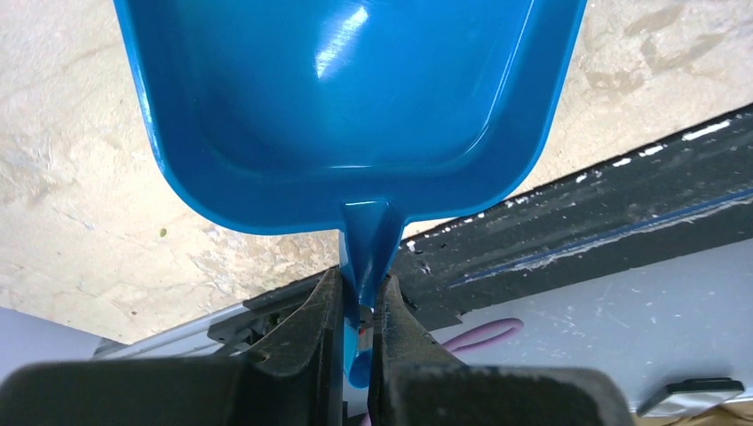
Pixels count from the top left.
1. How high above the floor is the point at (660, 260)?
0 millimetres
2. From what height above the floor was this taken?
154 millimetres
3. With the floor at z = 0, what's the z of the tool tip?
76 millimetres
